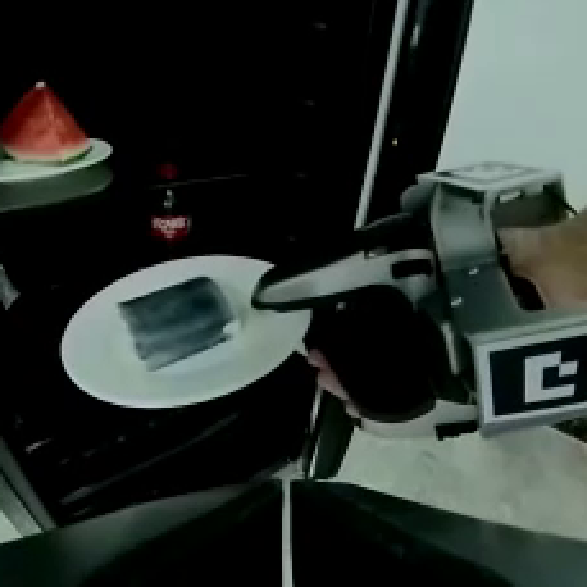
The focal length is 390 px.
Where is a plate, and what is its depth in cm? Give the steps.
Location: (96, 344)
Edges: (66, 366), (258, 311)
Size in the image = sqrt((258 - 66)^2 + (366 - 311)^2) = 200 px
Actual size ≈ 11.7 cm
Depth = focal length * actual size / size in the image = 390 * 11.7 / 200 = 22.8 cm
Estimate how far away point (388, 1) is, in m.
0.253
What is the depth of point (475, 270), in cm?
16.0
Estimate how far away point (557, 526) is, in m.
0.514
